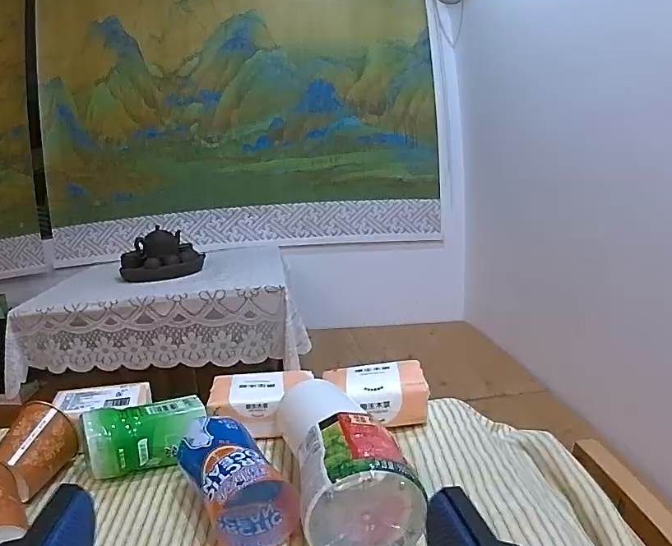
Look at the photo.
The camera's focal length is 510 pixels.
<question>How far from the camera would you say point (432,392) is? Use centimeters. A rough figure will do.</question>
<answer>133 cm</answer>
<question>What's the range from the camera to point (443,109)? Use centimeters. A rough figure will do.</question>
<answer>184 cm</answer>
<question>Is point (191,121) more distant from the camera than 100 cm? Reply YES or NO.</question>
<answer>YES</answer>
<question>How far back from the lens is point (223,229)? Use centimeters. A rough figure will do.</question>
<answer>182 cm</answer>
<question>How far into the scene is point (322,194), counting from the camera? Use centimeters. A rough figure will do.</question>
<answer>185 cm</answer>
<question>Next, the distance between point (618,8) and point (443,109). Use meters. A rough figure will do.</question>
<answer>0.99 m</answer>
